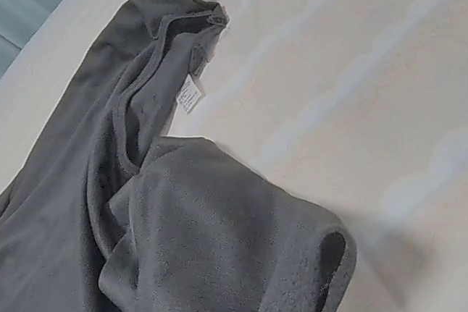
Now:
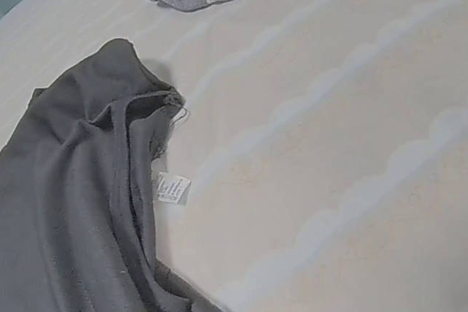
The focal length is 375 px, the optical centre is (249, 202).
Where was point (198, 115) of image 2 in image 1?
[244, 21]
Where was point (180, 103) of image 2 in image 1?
[222, 21]
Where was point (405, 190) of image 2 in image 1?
[424, 24]
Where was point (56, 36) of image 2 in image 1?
[108, 7]
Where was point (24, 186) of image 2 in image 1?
[98, 114]
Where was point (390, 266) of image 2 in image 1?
[419, 77]
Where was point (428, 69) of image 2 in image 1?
out of view
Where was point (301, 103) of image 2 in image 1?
out of view
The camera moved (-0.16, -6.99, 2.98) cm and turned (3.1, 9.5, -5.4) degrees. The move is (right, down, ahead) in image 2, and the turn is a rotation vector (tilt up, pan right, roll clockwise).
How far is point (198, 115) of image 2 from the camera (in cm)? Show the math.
Match in image 1: (244, 21)
Lens distortion: too large to triangulate
Depth ≈ 25.1 cm
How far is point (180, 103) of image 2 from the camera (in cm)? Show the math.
Match in image 1: (222, 21)
Lens distortion: too large to triangulate
Depth ≈ 26.7 cm
